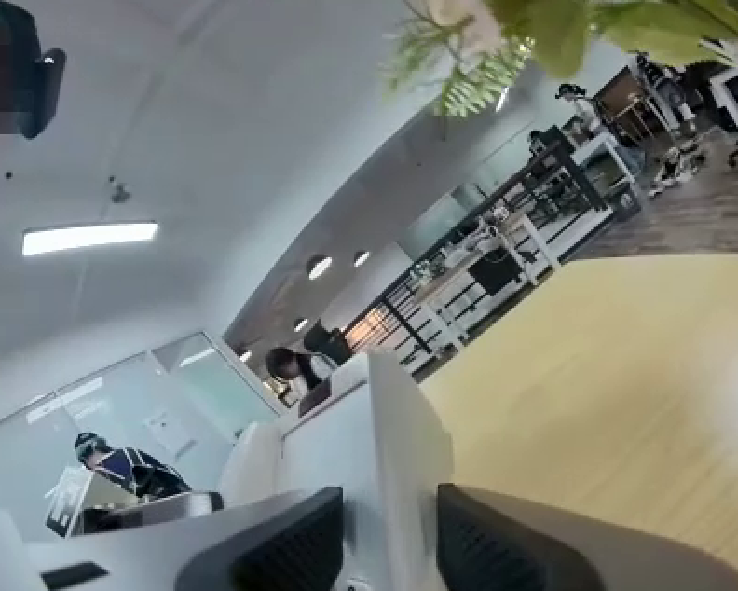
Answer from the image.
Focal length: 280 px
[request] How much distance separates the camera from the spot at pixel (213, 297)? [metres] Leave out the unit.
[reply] 3.70
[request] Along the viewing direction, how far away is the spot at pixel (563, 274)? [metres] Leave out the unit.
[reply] 0.43
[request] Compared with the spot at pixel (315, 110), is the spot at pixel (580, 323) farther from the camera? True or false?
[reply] false
